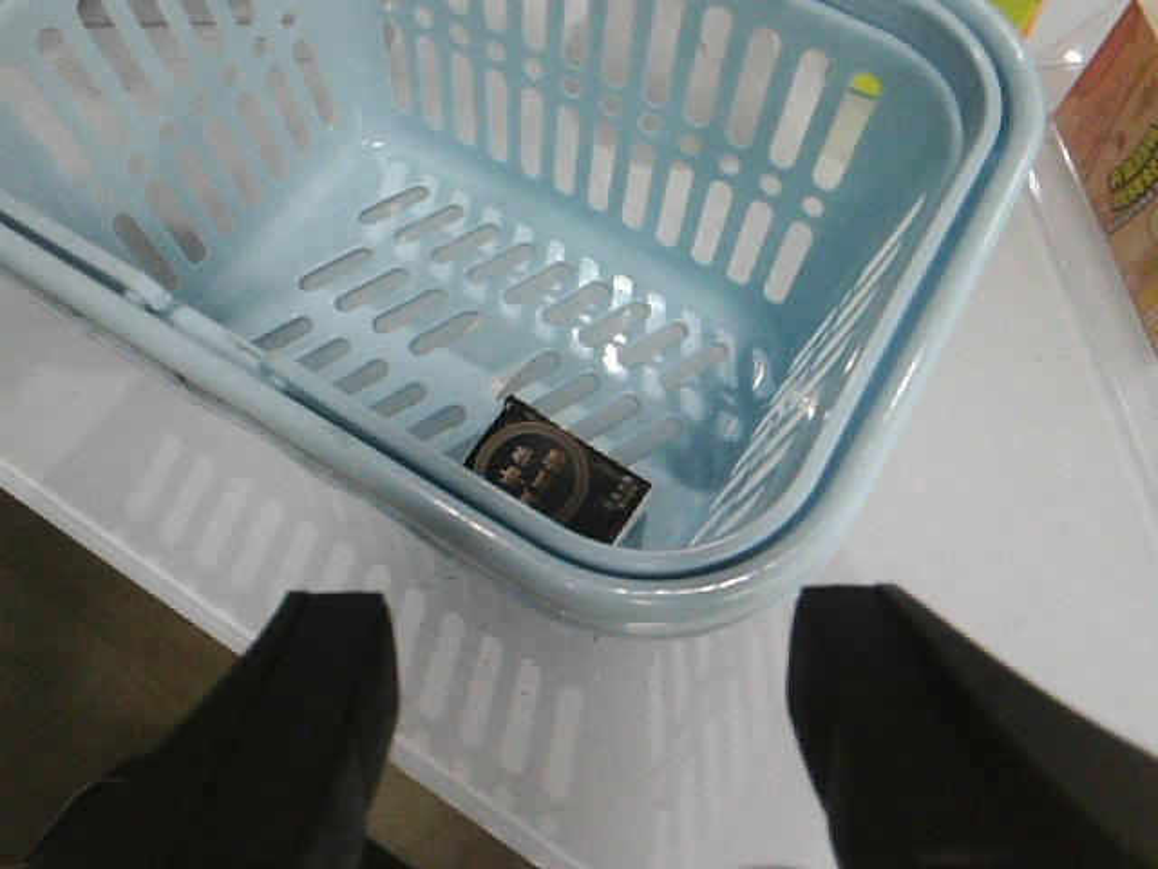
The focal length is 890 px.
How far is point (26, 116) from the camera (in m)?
0.306
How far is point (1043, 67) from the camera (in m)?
0.478
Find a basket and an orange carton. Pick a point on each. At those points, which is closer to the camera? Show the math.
Basket: at (697, 227), depth ≈ 40.2 cm
Orange carton: at (1108, 118), depth ≈ 44.8 cm
Depths: 40.2 < 44.8
Closer to the camera: basket
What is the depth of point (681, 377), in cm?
42.0
